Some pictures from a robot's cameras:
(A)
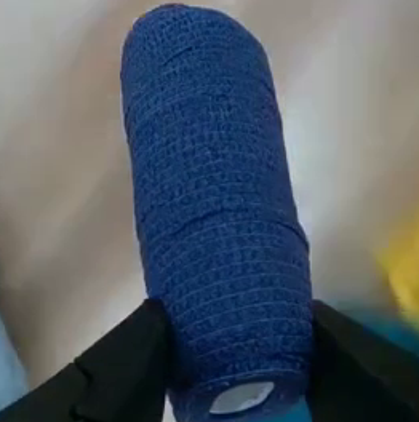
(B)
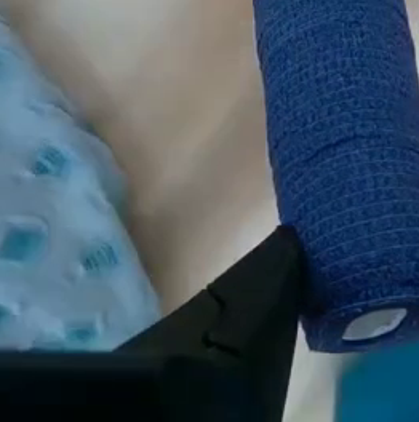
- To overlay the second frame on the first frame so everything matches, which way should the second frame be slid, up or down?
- Down.
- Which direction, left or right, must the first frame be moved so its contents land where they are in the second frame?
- Right.
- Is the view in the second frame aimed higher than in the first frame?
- No.
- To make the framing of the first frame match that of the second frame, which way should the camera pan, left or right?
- Left.
